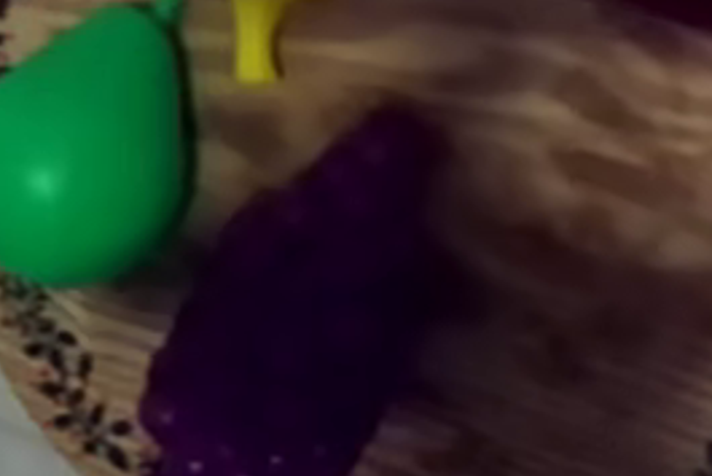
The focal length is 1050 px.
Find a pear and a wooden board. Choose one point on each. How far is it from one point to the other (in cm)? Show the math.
Pear: pixel (76, 149), depth ≈ 26.1 cm
Wooden board: pixel (702, 197), depth ≈ 26.3 cm
Offset in the image plane ≈ 16.5 cm
Depth offset = 26.3 - 26.1 = 0.2 cm
Straight-line distance = √(offset in the image plane² + depth offset²) = √(16.5² + 0.2²) = 16.5 cm
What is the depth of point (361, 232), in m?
0.257
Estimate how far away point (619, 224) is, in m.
0.272
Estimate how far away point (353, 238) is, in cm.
25.6
